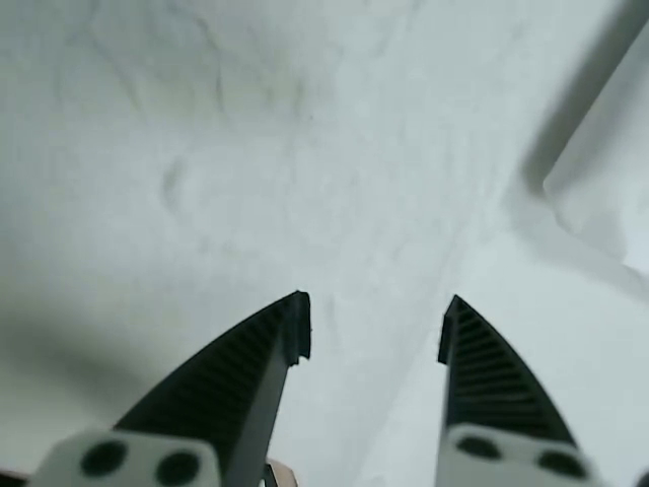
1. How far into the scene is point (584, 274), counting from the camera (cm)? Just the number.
21.2
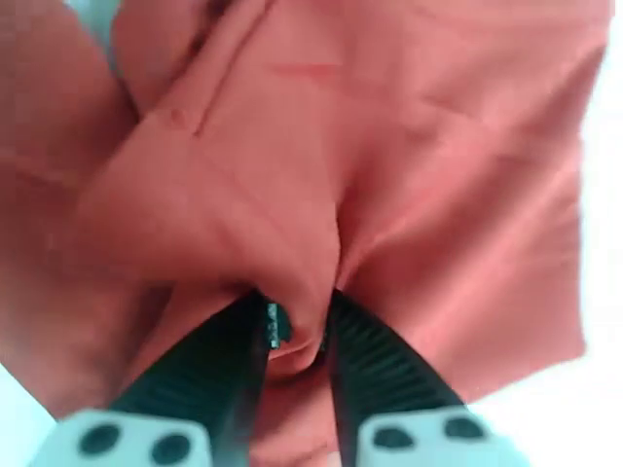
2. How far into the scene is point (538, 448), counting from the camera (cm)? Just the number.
18.8
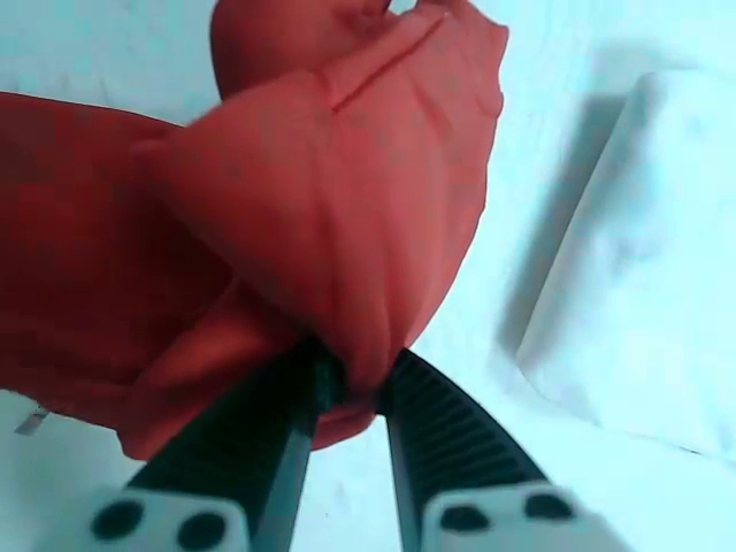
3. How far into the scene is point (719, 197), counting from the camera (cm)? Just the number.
21.1
